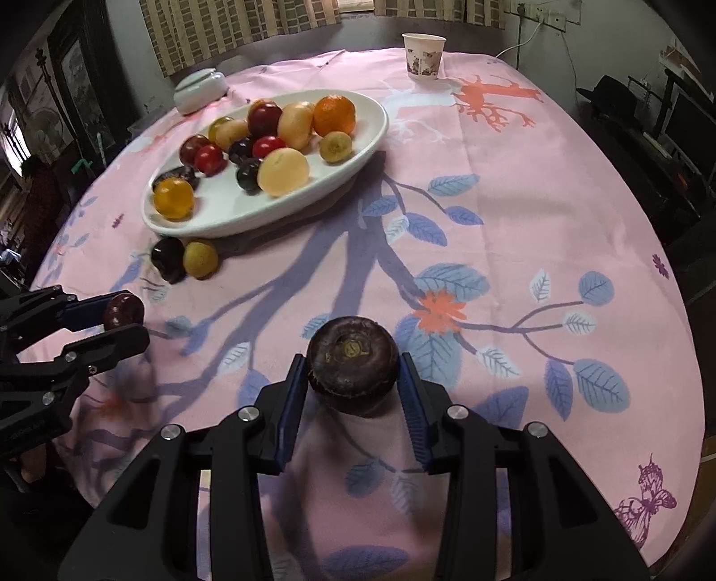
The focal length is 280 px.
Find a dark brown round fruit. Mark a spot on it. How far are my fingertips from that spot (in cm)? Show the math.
Where the fingertips would meet: at (356, 367), depth ~ 12.9 cm
Dark brown round fruit: at (351, 355), depth ~ 11.1 cm
Forward = object depth - fingertip depth = 11.1 - 12.9 = -1.8 cm
Right of the fingertips ~ -0.2 cm
Down from the fingertips ~ -1.0 cm
Distance = sqrt(forward**2 + right**2 + down**2) = sqrt((-1.8)**2 + (-0.2)**2 + (-1.0)**2) = 2.1 cm
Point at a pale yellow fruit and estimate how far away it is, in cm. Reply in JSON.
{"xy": [284, 168], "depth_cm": 17.3}
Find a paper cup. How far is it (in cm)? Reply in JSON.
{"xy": [419, 67], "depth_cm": 33.1}
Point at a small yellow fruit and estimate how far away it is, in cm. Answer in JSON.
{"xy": [200, 253], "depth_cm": 16.5}
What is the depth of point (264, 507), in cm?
9.1
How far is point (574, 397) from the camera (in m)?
0.10
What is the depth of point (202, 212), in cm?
21.1
